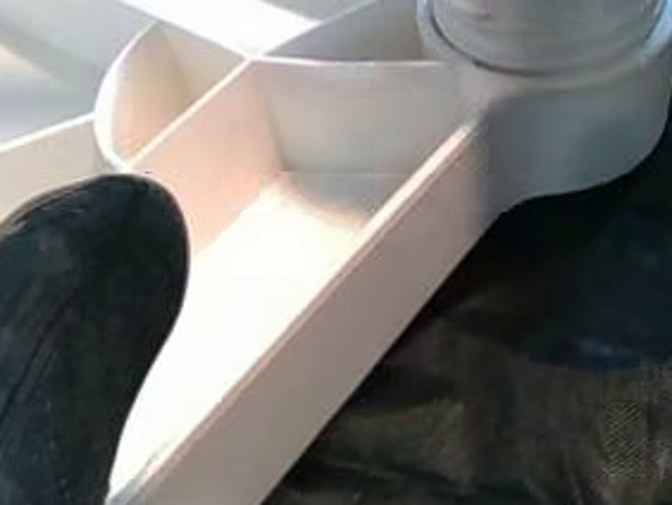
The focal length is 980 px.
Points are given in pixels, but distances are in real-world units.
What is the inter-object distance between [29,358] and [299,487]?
10.4 cm

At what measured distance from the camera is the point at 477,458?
15.8cm

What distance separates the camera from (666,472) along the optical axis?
15.6 cm

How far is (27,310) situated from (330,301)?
0.083 meters

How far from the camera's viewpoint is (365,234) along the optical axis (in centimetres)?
15.7

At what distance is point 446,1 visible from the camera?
0.169 metres

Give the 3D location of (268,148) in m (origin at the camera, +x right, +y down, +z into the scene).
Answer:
(-0.014, -0.021, 0.195)

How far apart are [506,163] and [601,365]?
40 mm

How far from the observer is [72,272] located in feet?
0.258

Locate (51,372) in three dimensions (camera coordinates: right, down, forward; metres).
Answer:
(-0.020, 0.008, 0.072)

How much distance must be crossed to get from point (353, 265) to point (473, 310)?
3.1cm

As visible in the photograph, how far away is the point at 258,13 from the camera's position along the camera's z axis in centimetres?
23.4

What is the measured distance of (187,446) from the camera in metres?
0.138

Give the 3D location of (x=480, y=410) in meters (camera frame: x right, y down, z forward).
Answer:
(0.024, 0.026, 0.162)

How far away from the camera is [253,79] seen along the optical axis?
18.5cm

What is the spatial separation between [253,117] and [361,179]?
0.081 ft

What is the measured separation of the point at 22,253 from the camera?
78 millimetres

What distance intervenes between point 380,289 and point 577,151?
47mm
